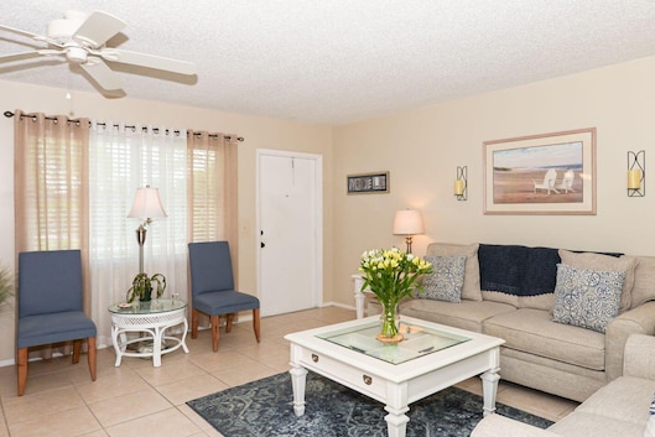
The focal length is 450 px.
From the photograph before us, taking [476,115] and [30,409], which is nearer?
[30,409]

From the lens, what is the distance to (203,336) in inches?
186

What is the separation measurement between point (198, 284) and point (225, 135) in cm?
170

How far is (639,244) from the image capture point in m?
3.44

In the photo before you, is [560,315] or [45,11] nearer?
[45,11]

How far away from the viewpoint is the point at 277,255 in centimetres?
573

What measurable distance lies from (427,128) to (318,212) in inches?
75.6

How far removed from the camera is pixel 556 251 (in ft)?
12.0

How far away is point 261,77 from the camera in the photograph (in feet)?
12.5

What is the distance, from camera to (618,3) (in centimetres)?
246

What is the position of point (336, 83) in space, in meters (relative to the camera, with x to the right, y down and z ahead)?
(0.08, -1.18, 4.00)

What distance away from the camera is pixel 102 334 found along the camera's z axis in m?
4.37

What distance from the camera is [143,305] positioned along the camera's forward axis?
4.03 m

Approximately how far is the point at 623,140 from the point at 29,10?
13.5ft

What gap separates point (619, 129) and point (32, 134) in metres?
4.91

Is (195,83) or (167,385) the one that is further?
(195,83)

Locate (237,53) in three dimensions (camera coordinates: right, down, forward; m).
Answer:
(-0.64, -1.16, 3.25)

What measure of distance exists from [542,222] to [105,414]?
376 cm

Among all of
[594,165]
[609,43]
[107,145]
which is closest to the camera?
[609,43]

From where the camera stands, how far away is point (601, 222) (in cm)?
364

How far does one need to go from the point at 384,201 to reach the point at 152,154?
264cm

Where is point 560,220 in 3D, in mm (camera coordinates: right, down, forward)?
(2039, 23, 3893)

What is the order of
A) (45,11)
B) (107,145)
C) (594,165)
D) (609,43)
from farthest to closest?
(107,145)
(594,165)
(609,43)
(45,11)
